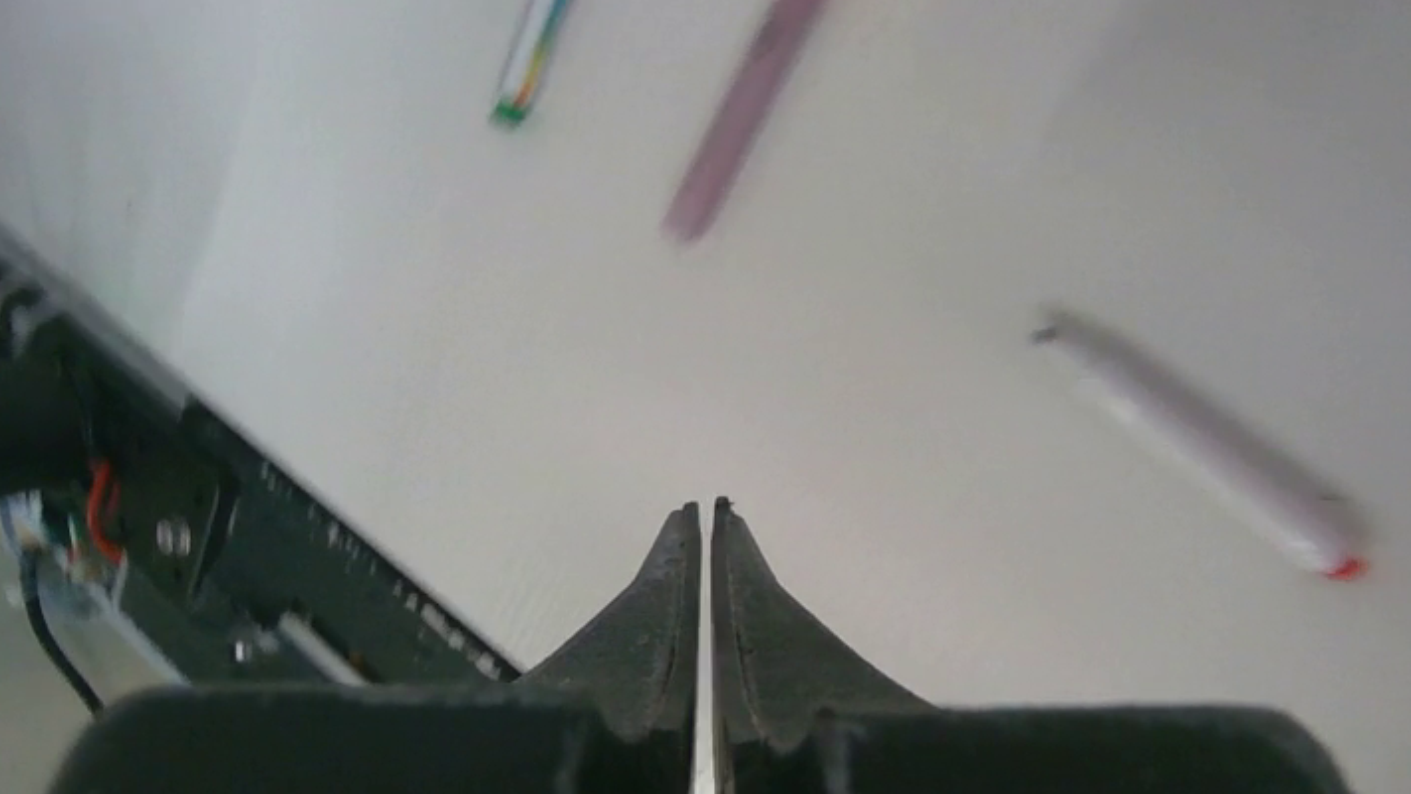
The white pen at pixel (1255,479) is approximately 1.6 cm in width.
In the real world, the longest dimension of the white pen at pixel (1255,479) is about 8.9 cm.
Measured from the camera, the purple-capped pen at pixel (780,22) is 22.7 cm away.
